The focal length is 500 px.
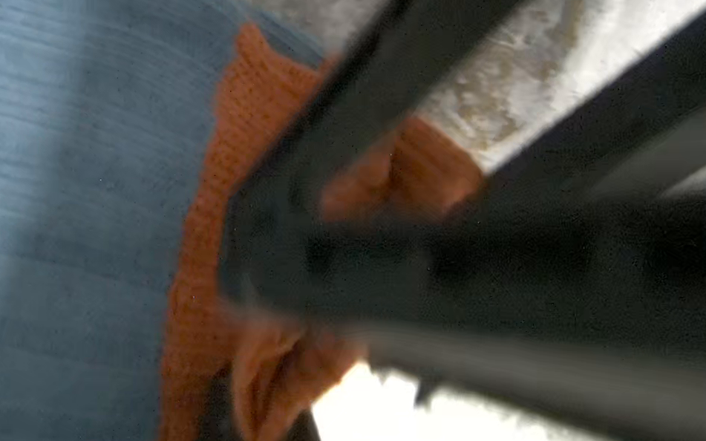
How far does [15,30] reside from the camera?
76 millimetres

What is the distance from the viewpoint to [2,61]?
7.6 cm

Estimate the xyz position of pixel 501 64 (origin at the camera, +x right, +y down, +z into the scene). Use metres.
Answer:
(0.033, -0.034, 0.117)

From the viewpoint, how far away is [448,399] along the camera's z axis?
0.122m

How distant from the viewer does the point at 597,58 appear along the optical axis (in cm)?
12.5

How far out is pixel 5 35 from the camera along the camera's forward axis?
0.075 m

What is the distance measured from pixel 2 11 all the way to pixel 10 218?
34 millimetres

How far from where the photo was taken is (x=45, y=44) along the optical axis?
3.07 inches

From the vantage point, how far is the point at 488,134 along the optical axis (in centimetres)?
11.8

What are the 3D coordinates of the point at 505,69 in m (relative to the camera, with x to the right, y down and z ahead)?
(0.034, -0.033, 0.118)

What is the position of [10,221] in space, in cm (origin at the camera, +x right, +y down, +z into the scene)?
(-6.0, 0.0, 8.0)

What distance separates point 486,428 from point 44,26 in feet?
0.394

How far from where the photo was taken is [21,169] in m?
0.079

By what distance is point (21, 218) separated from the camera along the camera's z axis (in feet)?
0.265
